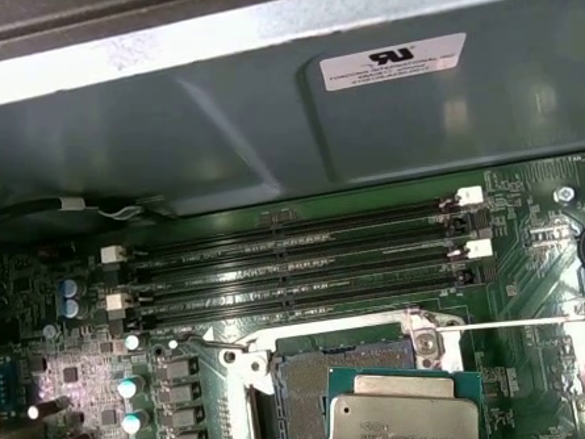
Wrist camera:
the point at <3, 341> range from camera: 226 millimetres
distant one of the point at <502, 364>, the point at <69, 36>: the point at <502, 364>
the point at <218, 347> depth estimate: 219 millimetres
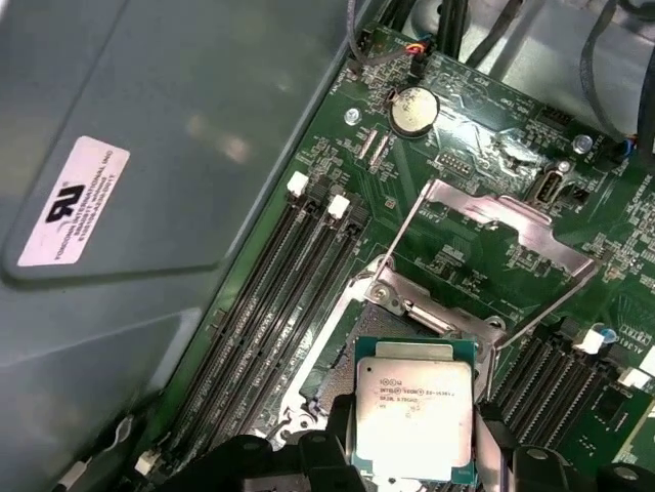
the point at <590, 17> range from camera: 184 millimetres
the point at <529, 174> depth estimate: 176 millimetres
